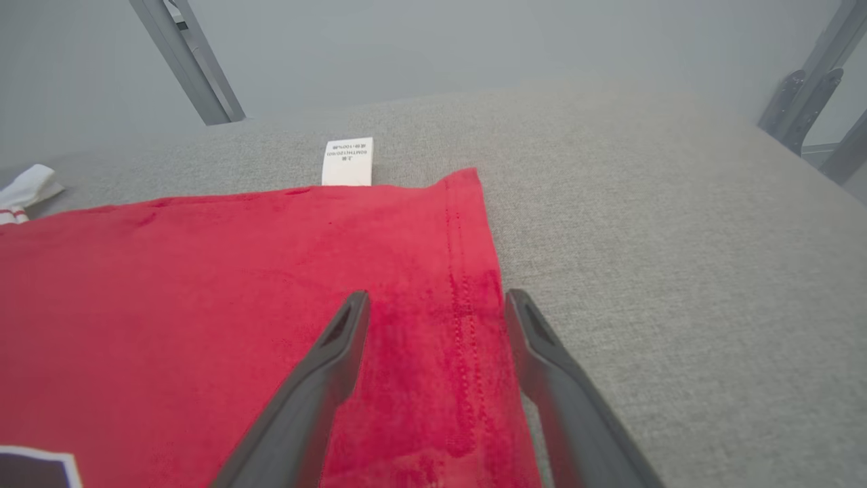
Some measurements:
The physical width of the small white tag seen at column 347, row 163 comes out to 25 mm.
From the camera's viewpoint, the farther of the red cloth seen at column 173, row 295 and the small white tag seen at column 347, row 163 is the small white tag.
